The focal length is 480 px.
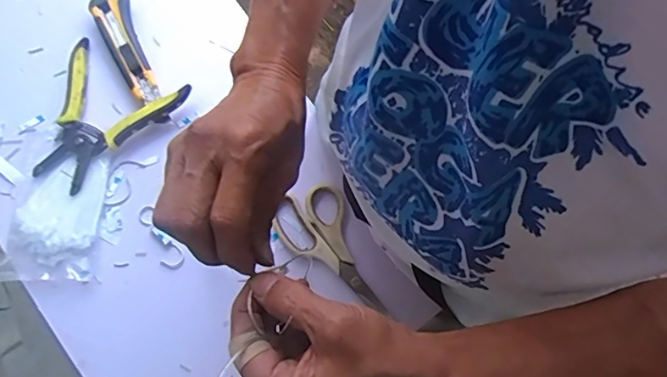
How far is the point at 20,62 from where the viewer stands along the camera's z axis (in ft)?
1.883

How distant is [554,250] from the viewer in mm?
287

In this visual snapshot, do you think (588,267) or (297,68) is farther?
(297,68)

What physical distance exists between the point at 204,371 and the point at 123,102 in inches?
11.98

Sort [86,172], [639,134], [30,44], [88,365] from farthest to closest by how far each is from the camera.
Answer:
[30,44] → [86,172] → [88,365] → [639,134]

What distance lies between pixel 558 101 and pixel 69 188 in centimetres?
47.4

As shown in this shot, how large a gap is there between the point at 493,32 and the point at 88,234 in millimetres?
445

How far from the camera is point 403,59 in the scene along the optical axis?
0.886ft

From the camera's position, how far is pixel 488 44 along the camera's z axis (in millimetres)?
218

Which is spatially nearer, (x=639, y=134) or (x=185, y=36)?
(x=639, y=134)

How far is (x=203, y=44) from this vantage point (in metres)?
0.567

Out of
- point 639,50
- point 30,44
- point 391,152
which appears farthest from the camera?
point 30,44

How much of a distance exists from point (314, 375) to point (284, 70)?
19.3 centimetres

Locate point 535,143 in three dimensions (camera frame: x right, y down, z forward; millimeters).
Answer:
(108, -24, 251)

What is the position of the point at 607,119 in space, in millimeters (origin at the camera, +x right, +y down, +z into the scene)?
(133, -34, 225)

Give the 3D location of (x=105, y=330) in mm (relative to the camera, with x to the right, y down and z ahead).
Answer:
(-217, 136, 483)

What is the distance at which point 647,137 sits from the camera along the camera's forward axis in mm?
208

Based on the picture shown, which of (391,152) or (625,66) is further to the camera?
(391,152)

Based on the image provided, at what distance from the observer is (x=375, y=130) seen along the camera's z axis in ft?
1.020

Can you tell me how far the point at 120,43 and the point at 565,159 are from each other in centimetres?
50.1

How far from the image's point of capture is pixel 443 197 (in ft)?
0.991

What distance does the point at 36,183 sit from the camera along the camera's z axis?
52.3cm

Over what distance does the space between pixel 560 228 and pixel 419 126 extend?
10.4 cm
